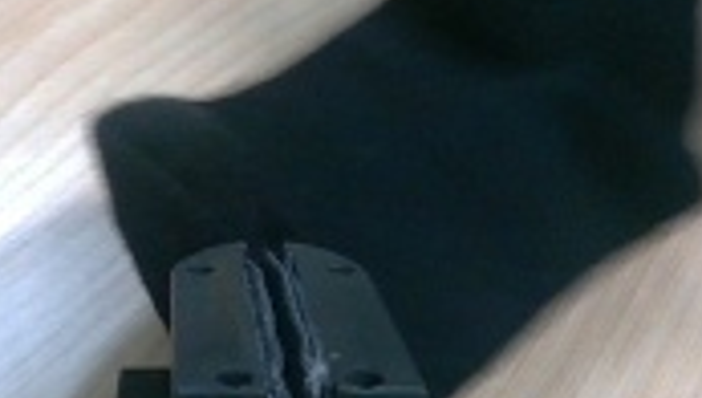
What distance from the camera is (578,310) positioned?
0.243 metres

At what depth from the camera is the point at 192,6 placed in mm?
272

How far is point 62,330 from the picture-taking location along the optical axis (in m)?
0.178

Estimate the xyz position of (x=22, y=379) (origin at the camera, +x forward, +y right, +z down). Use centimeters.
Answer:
(16.7, -6.6, 3.6)

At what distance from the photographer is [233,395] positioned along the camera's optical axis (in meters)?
0.076

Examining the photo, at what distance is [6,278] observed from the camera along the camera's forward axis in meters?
0.181

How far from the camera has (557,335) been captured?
234 millimetres

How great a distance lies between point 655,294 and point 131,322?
0.487 ft

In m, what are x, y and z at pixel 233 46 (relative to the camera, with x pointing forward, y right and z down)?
(0.265, -0.036, -0.045)

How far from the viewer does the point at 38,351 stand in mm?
172

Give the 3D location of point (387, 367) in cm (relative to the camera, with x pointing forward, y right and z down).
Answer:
(8.3, 0.3, 1.6)

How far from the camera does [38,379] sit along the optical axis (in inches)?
6.62

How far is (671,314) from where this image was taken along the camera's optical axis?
0.257 m
